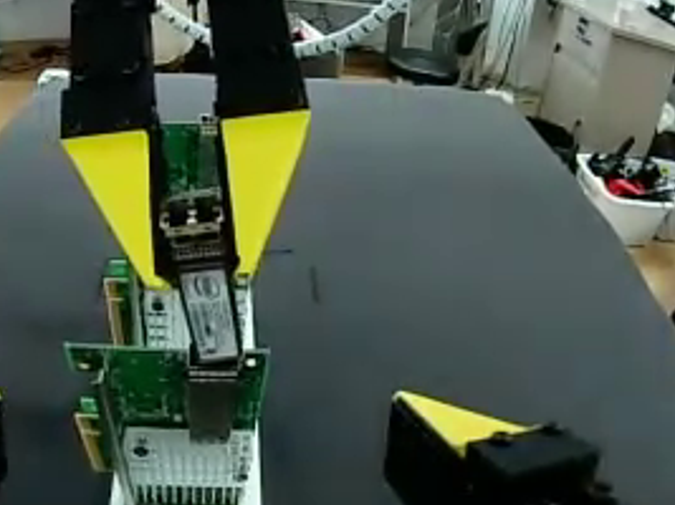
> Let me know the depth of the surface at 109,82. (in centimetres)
13.3 cm.
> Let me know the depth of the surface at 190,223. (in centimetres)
13.4 cm.
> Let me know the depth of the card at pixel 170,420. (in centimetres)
17.9 cm.
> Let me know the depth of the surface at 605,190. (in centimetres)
176.5 cm.
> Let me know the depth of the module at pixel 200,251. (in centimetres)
13.4 cm.
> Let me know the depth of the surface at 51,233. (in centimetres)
40.4 cm.
